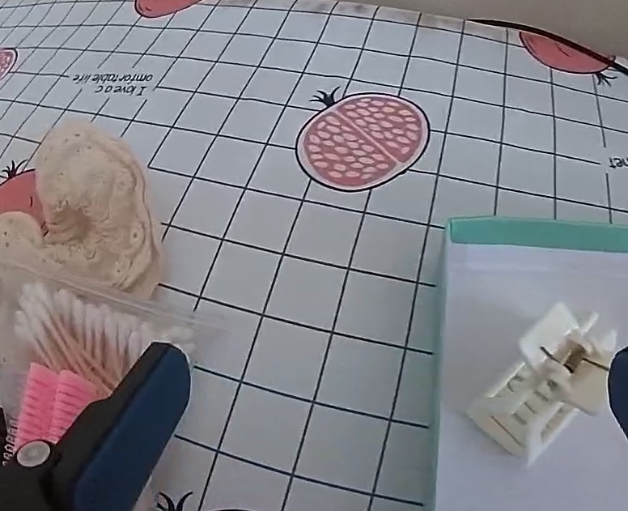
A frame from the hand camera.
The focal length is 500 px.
What is the true 3D distance from point column 571, row 211 to point column 254, row 223? Give it in centimeters. Answer: roughly 14.8 cm
How far back from the lens is point column 81, row 358? Give it in centimeters. Answer: roughly 16.2 cm
What distance is point column 254, row 223 from the camera at? Give it in centimeters. Answer: roughly 22.4 cm
how far behind point column 389, row 250, depth-wise, is point column 150, row 156? Give it in centimeters. Answer: roughly 4.1 cm
depth from camera for point column 440, row 223
Give it in centimeters. Answer: roughly 21.5 cm
Which has the larger distance to the camera, point column 35, row 405 or point column 571, row 211? Answer: point column 571, row 211
